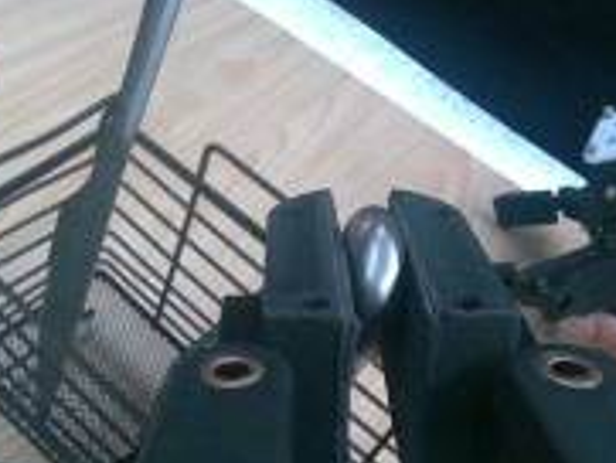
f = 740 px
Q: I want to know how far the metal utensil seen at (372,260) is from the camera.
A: Around 3.7 inches.
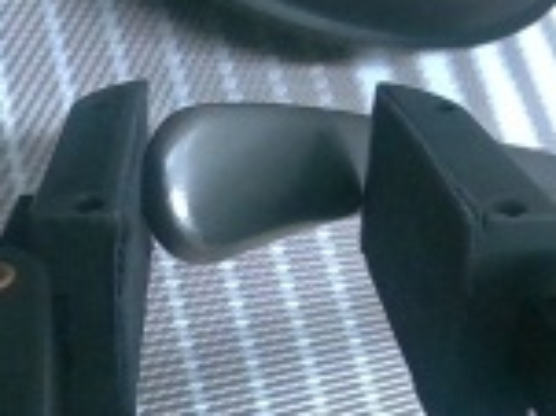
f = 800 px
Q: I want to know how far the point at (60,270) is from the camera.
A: Around 3.0 inches.
